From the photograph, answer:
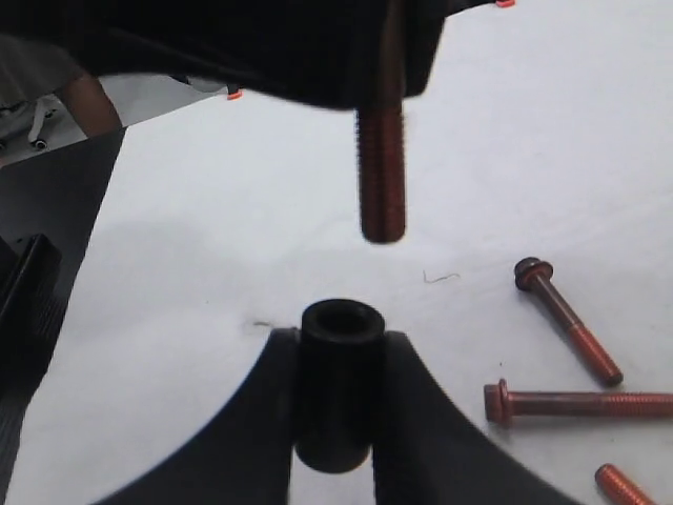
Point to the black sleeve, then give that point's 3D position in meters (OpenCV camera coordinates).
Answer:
(337, 387), at (-0.001, 0.032, 0.104)

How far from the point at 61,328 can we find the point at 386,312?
0.221 meters

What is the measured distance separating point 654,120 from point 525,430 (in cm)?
24.9

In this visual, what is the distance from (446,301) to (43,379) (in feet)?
0.805

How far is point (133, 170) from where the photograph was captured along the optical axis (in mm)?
510

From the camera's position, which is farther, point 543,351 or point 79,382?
point 79,382

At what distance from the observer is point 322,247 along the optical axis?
344mm

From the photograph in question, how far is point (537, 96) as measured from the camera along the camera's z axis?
0.418 metres

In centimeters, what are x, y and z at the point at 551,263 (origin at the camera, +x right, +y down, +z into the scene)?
(11.4, 1.8, 28.0)

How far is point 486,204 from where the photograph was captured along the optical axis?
333mm

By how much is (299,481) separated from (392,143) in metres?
0.182

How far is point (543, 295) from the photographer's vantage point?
0.258 m

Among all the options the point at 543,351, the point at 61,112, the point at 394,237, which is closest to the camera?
the point at 394,237

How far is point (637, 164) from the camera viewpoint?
1.059 ft

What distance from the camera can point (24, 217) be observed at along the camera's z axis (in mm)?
472

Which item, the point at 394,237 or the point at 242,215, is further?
the point at 242,215

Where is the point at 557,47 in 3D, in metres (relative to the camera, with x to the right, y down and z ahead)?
(0.198, -0.166, 0.472)

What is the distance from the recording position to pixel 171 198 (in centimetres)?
44.9
